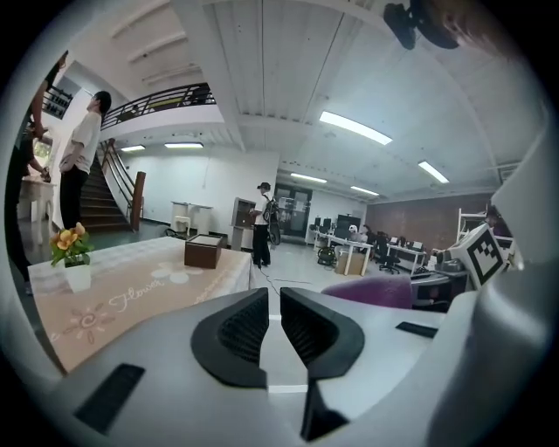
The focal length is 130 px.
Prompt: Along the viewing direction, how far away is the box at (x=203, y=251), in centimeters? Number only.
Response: 45.9

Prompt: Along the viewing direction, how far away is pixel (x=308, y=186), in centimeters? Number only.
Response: 474.1

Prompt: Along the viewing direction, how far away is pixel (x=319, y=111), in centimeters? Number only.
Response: 173.9

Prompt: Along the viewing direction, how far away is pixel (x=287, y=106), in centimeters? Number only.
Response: 177.4

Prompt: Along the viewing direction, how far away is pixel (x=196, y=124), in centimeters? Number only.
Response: 204.3

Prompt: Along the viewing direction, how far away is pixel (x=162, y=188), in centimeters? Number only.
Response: 314.1

